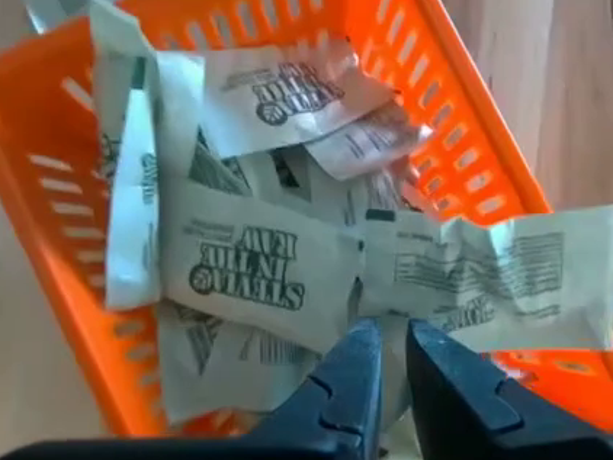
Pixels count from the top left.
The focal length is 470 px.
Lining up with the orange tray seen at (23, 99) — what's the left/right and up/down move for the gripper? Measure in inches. 3.7 in left / 2.0 in up.
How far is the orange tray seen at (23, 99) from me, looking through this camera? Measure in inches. 4.7 in.
